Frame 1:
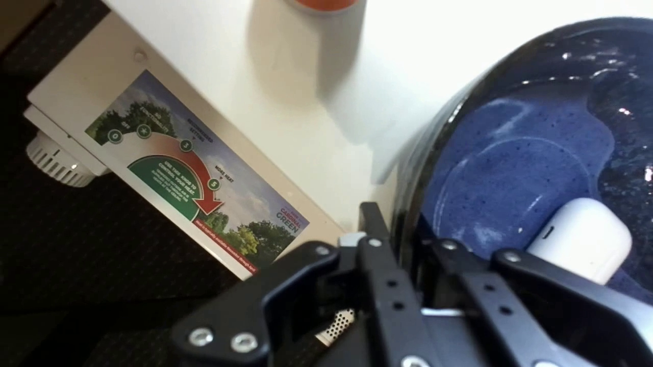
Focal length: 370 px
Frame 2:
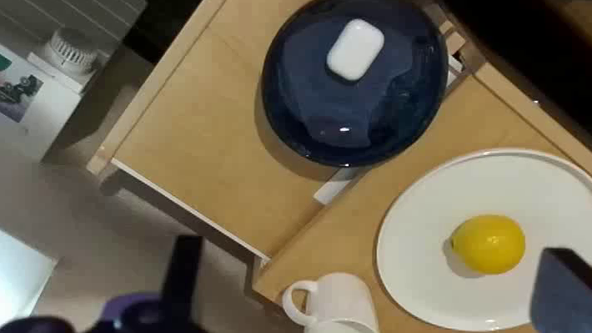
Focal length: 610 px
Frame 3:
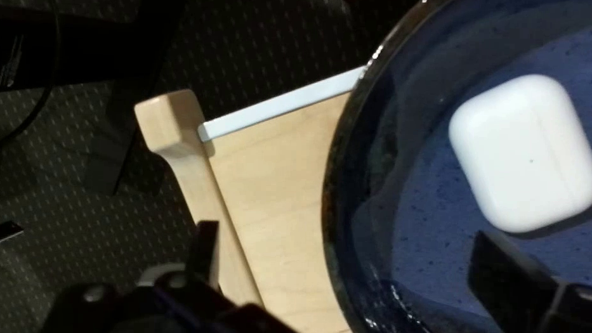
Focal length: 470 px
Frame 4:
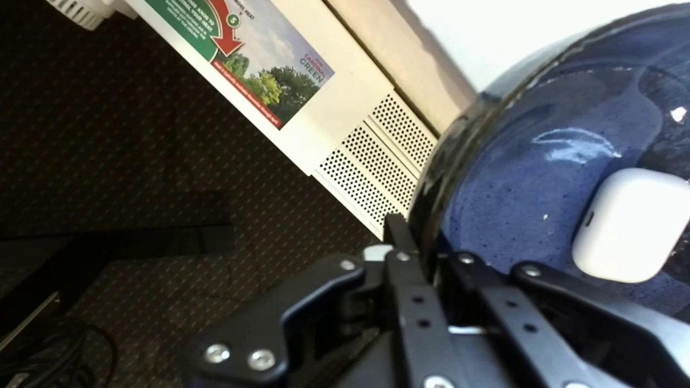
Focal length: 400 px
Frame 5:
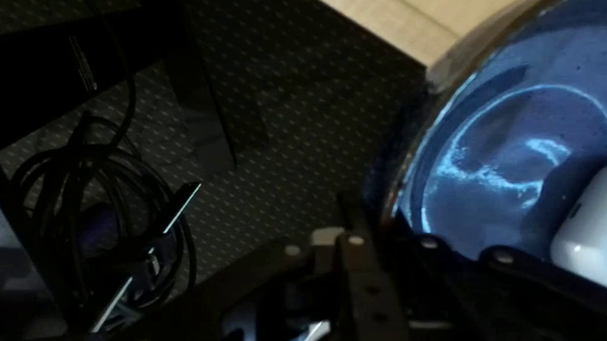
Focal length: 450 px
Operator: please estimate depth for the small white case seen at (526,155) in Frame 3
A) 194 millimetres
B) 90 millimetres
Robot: A
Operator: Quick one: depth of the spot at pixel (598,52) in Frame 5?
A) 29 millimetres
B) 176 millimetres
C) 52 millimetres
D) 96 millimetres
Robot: B
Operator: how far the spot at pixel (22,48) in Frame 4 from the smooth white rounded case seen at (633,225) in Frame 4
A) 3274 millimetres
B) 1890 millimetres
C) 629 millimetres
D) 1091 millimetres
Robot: D
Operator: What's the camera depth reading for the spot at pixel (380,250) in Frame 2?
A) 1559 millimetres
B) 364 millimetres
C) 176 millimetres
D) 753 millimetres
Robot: D
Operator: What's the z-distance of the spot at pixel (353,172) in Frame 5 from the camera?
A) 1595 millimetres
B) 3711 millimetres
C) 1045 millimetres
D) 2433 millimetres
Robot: C
